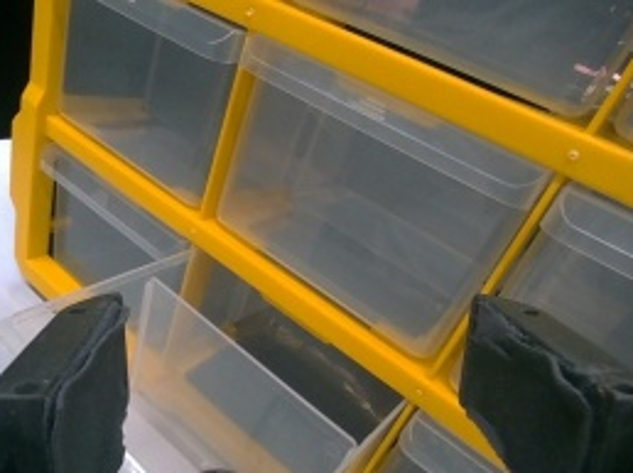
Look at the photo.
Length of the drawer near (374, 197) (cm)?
I'd put the drawer near (374, 197) at 11.1 centimeters.
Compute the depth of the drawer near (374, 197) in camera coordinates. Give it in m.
0.195 meters.
